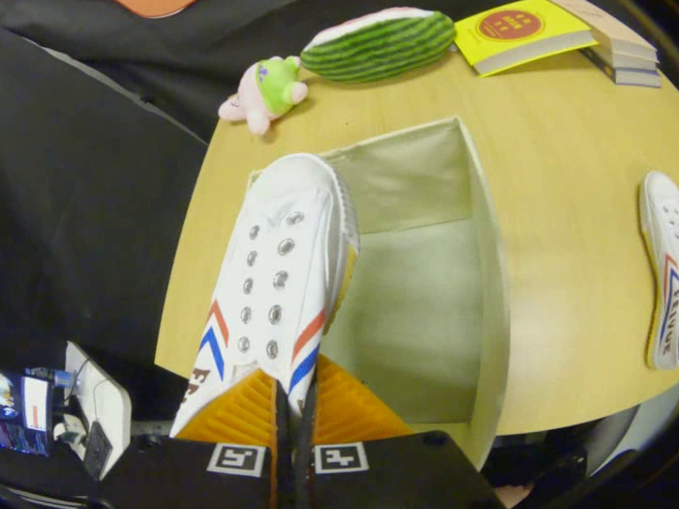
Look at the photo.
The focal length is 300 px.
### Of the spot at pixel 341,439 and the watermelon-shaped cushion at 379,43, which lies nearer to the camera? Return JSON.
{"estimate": "spot at pixel 341,439"}

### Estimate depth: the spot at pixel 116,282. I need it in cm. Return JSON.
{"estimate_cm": 80.4}

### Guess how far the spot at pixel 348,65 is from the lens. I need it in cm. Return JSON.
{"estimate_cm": 42.0}

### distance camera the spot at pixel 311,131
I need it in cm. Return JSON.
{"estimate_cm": 51.5}

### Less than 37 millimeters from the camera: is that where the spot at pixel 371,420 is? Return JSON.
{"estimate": false}

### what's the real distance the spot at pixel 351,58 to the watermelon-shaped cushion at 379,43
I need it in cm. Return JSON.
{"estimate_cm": 6.0}

